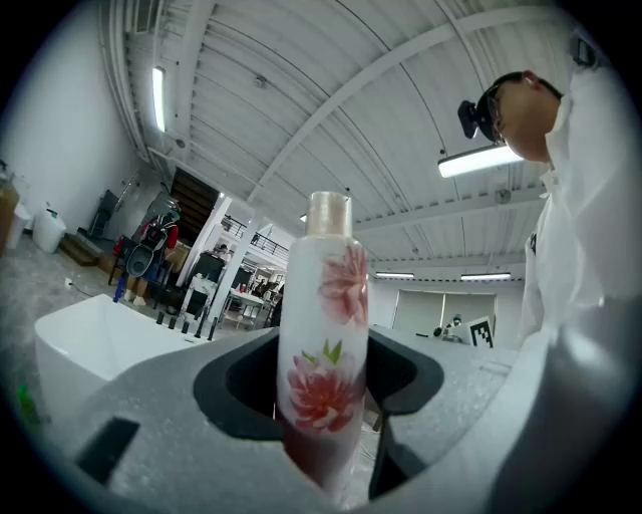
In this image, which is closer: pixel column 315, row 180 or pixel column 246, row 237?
Closer: pixel column 315, row 180
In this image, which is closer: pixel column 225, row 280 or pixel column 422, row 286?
Closer: pixel column 225, row 280
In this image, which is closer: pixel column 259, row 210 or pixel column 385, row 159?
Closer: pixel column 385, row 159
